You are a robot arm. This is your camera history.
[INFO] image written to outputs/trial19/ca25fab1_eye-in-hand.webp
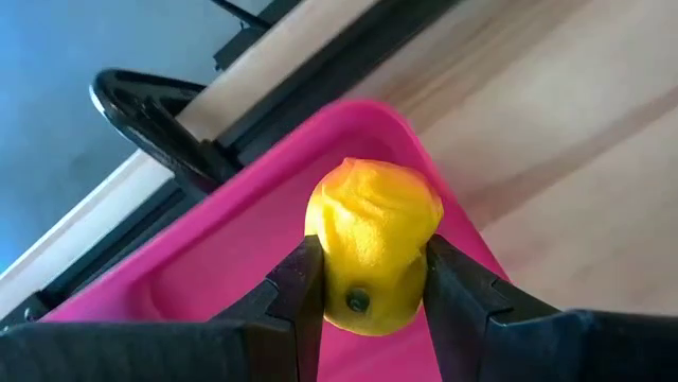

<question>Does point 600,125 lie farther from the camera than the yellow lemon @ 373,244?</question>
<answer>Yes.</answer>
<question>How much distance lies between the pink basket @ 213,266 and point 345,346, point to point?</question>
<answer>Around 9 centimeters, point to point.</answer>
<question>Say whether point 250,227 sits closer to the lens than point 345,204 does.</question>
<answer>No.</answer>
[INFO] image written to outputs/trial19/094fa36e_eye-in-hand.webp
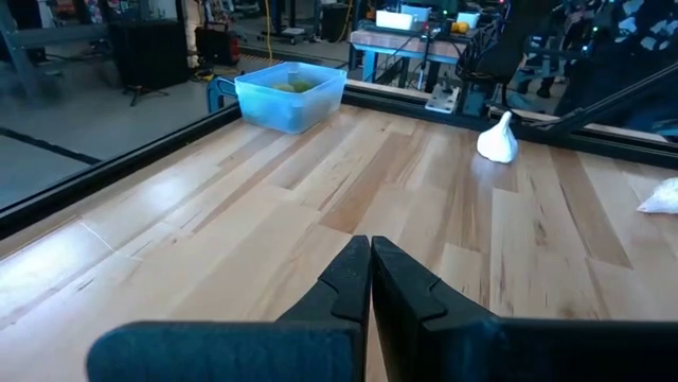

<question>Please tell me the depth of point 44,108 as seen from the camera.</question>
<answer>Somewhere near 269 centimeters.</answer>
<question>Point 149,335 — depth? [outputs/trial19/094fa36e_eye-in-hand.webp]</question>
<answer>That's 3 centimeters.</answer>
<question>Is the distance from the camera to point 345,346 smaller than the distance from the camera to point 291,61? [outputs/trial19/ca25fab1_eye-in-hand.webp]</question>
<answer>No.</answer>
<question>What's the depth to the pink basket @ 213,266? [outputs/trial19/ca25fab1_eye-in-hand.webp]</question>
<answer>Depth: 19 centimeters.</answer>
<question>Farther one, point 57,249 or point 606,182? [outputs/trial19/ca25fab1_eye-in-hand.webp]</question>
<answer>Farther: point 57,249</answer>
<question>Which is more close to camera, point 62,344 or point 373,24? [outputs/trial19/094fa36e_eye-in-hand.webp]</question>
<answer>Point 62,344, I think.</answer>
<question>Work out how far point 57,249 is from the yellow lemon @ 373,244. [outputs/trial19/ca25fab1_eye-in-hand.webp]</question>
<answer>It's about 21 centimeters.</answer>
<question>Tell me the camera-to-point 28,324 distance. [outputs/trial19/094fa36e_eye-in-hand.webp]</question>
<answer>23 centimeters.</answer>
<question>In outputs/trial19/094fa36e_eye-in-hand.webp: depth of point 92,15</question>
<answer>Point 92,15 sits about 326 centimeters away.</answer>
